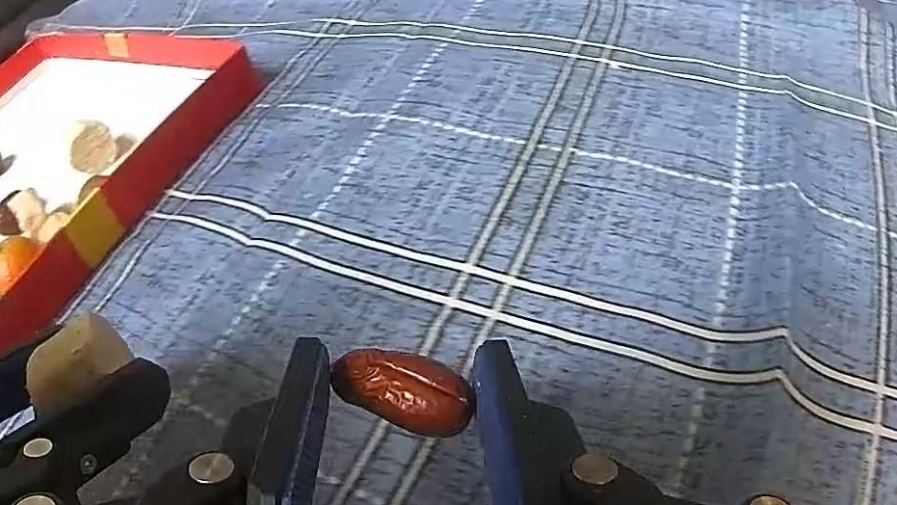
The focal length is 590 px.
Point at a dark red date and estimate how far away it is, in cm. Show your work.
Location: (404, 407)
Edges: (387, 421), (419, 355)
Size in the image = √((419 - 387)² + (421 - 355)²) = 73 px
Physical size ≈ 1.5 cm
Depth = focal length · physical size / size in the image = 590 · 1.5 / 73 = 12.1 cm
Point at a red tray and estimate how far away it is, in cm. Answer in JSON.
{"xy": [175, 156], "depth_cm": 27.7}
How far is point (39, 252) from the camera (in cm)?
21.9
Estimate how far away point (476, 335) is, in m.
0.186
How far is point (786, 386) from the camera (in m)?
0.145
